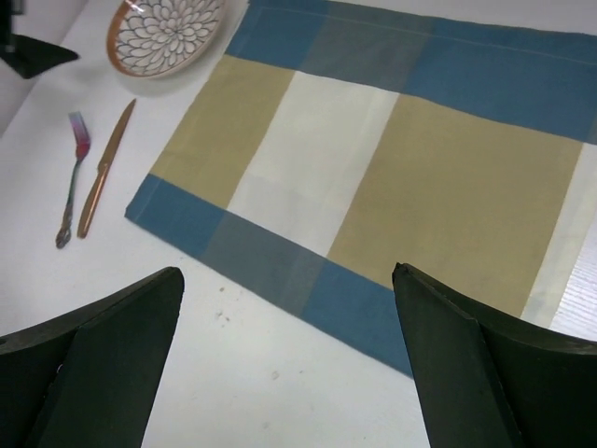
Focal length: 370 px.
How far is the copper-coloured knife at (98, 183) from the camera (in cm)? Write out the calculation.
Physical span ≈ 20.2 cm
Edges: (79, 236), (127, 105)
Span in pixels = sqrt((127 - 79)^2 + (236 - 105)^2) = 140 px
Depth = focal length * physical span / span in pixels = 370 * 20.2 / 140 = 53.4 cm
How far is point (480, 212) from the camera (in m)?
0.340
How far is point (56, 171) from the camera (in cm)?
55.2
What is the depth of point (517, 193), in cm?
33.4
